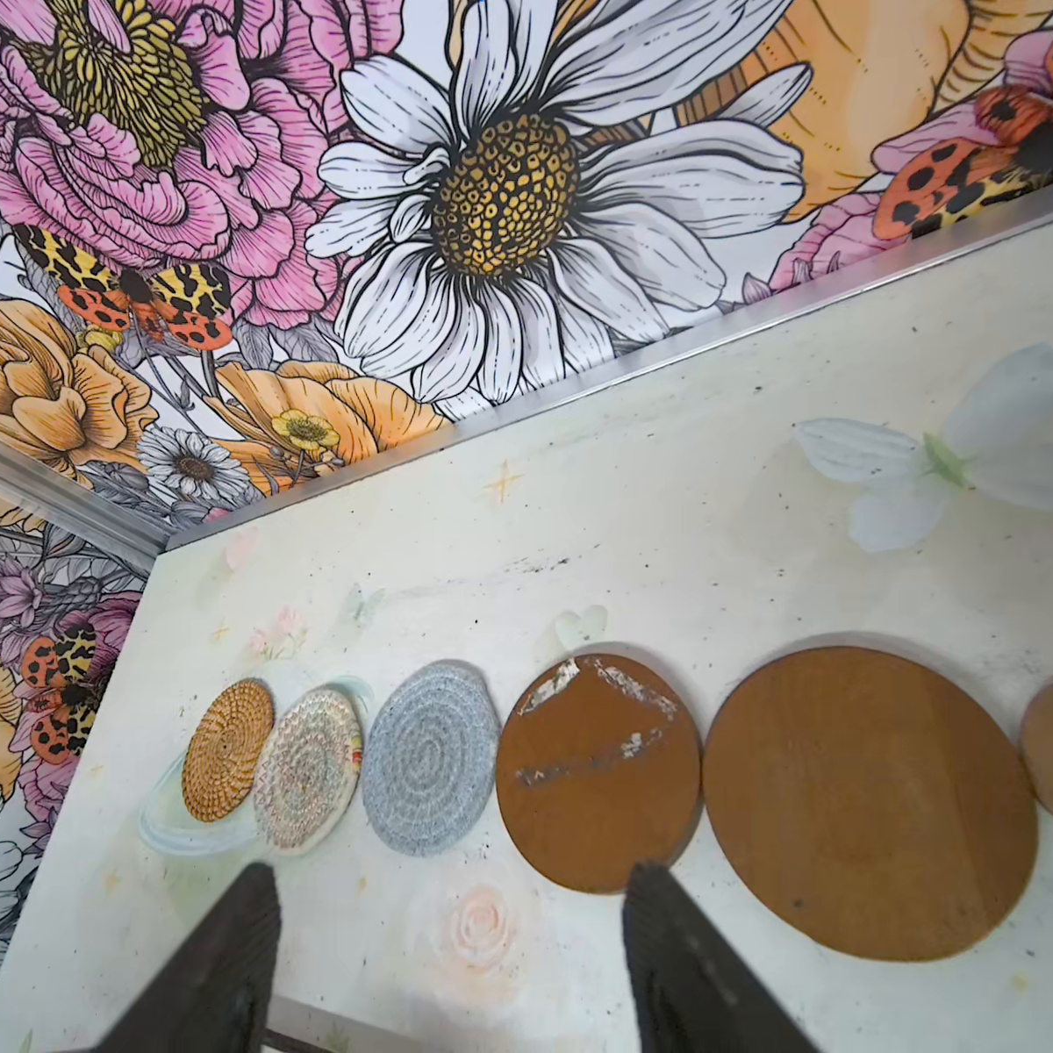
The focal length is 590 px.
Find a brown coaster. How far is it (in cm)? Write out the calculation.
Location: (867, 784)
Edge pixels: (793, 925), (946, 680)
Apparent size = √((946 − 793)² + (925 − 680)²) = 289 px
Physical size ≈ 10.8 cm
Distance = focal length × physical size ÷ apparent size = 590 × 10.8 ÷ 289 = 22.0 cm
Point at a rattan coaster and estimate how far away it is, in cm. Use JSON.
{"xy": [218, 773], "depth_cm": 48.5}
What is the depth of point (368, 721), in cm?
41.7
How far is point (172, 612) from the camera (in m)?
0.669
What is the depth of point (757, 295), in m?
0.396
